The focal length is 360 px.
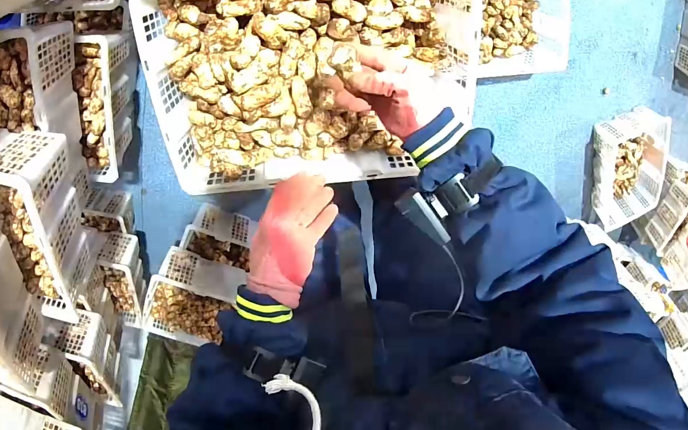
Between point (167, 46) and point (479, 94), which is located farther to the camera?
point (479, 94)

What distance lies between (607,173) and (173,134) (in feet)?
4.685

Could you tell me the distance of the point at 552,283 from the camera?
0.971ft

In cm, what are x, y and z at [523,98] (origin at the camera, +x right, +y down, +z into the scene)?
(57.7, -37.3, 98.7)

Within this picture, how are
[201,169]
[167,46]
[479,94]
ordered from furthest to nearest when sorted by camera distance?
[479,94] → [201,169] → [167,46]

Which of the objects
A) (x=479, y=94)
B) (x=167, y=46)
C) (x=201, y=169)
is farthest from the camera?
(x=479, y=94)

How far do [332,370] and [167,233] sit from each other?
1016 mm

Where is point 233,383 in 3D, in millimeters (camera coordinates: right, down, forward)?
(-106, 165, 306)

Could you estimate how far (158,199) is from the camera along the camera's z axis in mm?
1081

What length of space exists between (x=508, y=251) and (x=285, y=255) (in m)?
0.232

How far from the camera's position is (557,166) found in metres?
1.186

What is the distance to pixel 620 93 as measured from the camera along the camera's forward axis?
3.129ft

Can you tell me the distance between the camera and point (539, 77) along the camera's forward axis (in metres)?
0.941

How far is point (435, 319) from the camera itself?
0.420 meters

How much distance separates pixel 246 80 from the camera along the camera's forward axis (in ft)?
1.439

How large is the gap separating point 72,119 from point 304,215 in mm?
548

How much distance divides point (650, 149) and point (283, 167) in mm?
1451

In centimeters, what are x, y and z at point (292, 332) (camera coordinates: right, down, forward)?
(-5.3, 12.3, 35.4)

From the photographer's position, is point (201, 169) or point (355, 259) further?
point (201, 169)

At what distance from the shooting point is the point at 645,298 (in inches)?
35.83

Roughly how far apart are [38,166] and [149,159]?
67.4cm

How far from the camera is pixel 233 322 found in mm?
334
